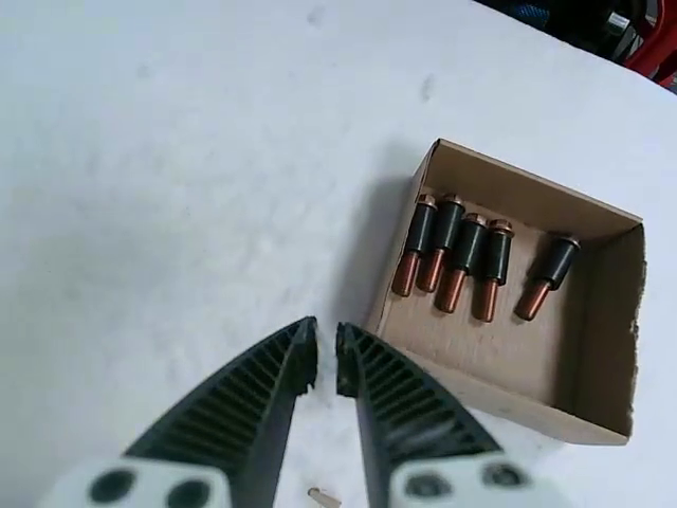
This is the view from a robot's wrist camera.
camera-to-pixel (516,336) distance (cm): 32.4
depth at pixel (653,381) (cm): 33.0
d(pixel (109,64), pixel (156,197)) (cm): 11.4
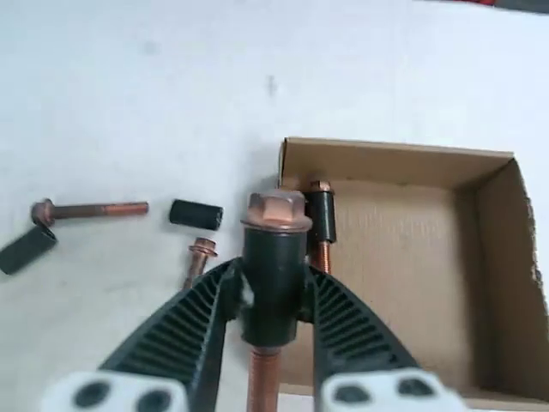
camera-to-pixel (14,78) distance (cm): 32.6
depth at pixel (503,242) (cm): 25.6
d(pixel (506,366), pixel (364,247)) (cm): 11.2
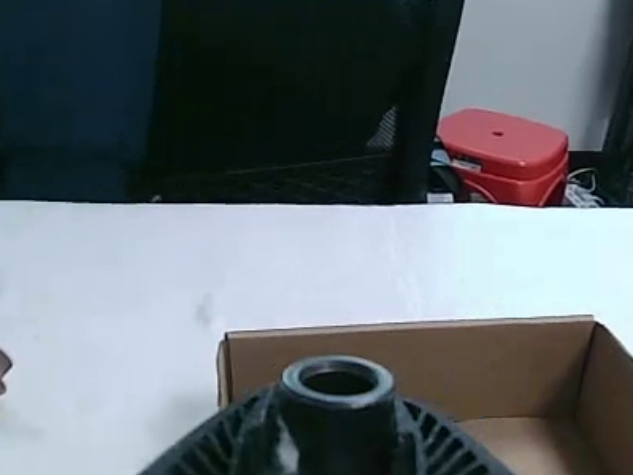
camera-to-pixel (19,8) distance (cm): 45.3
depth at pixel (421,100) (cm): 65.4
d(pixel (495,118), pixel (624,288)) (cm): 106.8
